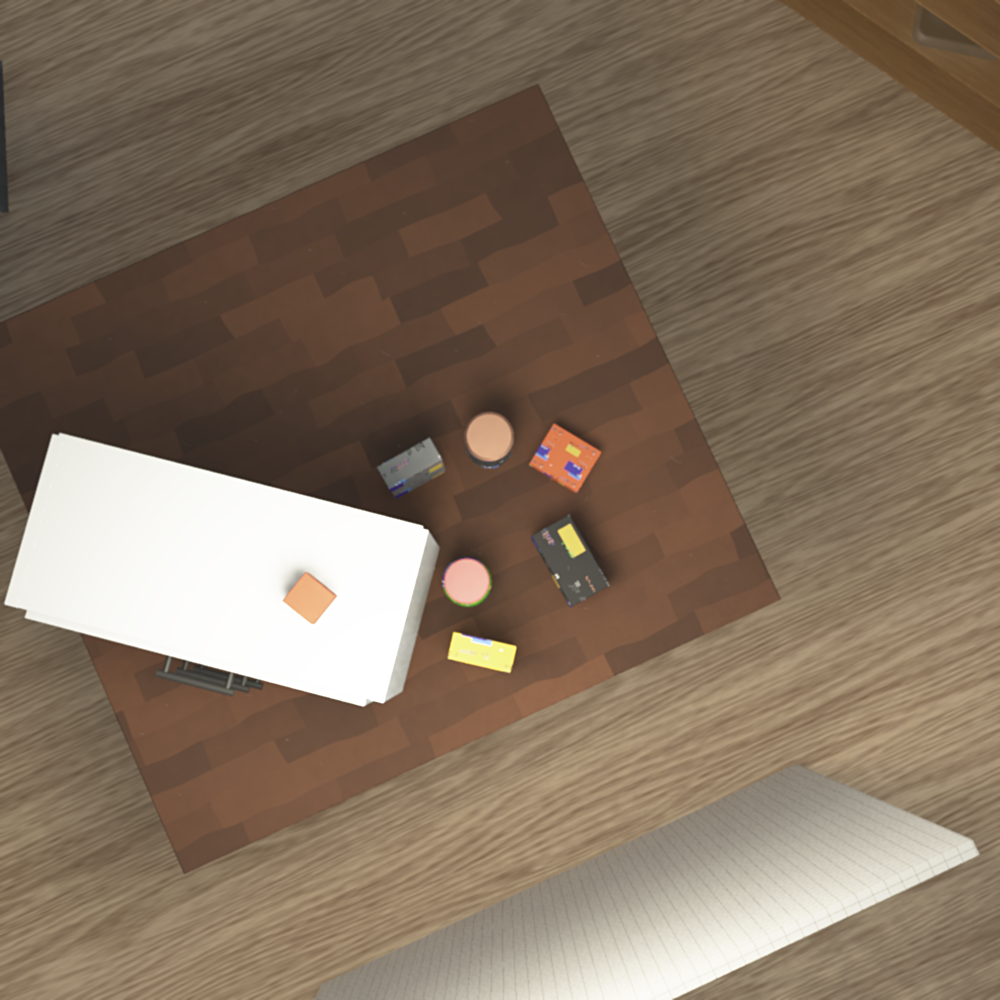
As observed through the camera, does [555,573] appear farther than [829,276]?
No

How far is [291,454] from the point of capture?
96.35 inches

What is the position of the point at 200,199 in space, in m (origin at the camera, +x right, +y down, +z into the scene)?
(-0.613, -0.616, 3.207)

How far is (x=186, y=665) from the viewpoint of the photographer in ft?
7.277

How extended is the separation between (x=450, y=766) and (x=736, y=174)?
133.6 centimetres

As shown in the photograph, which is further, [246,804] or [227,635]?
[246,804]

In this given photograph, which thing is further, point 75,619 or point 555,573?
point 555,573

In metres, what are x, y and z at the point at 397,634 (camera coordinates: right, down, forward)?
(-0.133, 0.174, 2.027)

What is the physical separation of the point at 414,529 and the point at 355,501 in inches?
16.49

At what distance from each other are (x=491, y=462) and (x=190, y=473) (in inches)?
19.80

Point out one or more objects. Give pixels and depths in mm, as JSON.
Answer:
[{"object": "box", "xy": [569, 561], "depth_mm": 2360}]

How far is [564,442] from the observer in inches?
95.35

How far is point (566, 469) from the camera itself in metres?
2.418

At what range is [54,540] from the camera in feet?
6.686

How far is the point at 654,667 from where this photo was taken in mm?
3125

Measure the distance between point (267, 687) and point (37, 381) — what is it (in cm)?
60.2

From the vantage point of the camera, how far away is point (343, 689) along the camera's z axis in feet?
6.632

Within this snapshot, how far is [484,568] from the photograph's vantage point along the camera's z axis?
7.596ft
